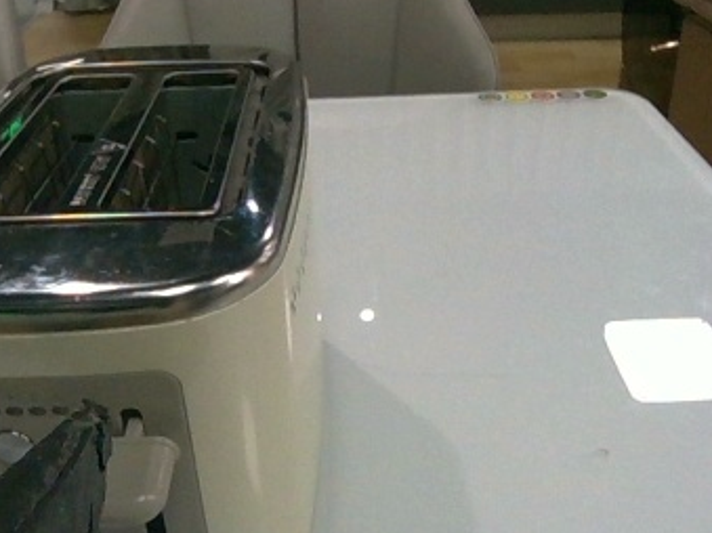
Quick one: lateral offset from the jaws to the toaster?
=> 8.9 centimetres to the left
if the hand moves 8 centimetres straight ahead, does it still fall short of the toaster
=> Yes
